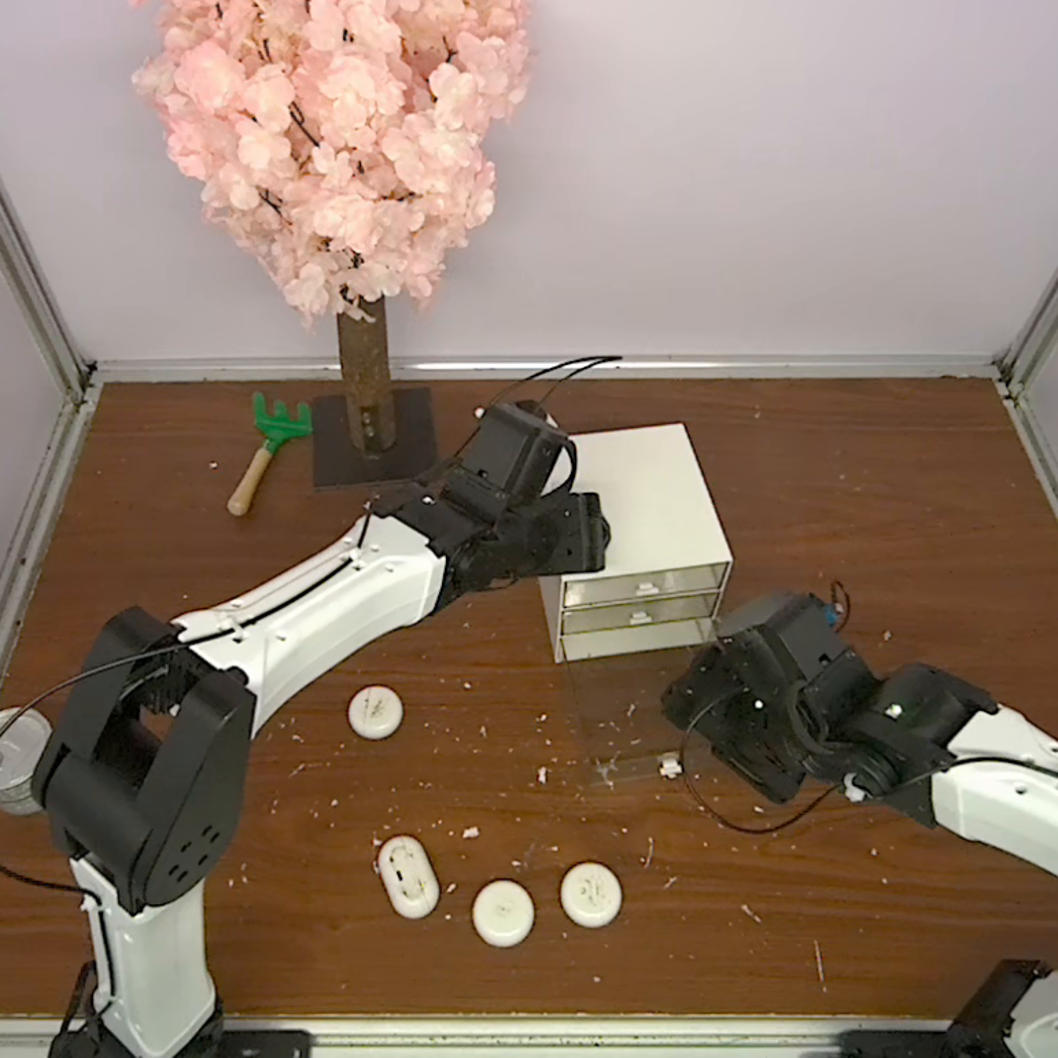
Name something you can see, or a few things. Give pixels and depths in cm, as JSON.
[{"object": "white oval earphone case", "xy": [410, 876], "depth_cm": 83.0}, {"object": "pink blossom artificial tree", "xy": [335, 52], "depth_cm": 66.6}, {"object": "white round earphone case bottom", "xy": [504, 911], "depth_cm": 81.2}, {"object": "green toy rake", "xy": [276, 427], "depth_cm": 118.6}, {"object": "white round earphone case", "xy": [592, 888], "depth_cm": 82.0}]
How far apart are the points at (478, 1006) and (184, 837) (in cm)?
41.6
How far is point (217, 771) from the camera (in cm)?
48.4
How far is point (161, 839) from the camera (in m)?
0.479
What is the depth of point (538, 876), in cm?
84.1
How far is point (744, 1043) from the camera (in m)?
0.781
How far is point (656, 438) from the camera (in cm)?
96.4
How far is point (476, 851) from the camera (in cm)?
86.0
